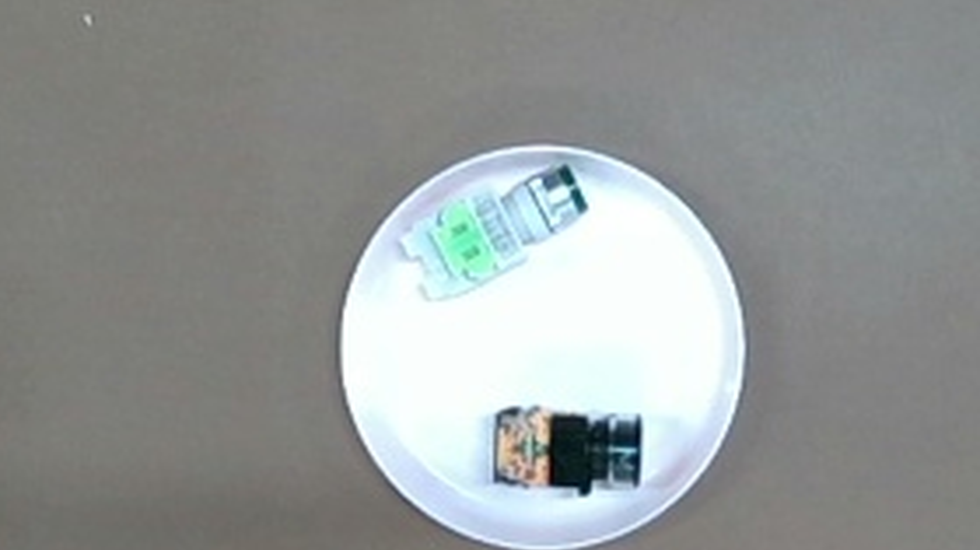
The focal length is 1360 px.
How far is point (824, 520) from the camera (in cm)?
64.4
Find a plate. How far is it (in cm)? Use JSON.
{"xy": [617, 320], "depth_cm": 63.4}
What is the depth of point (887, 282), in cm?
63.1
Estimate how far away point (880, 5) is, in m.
0.62
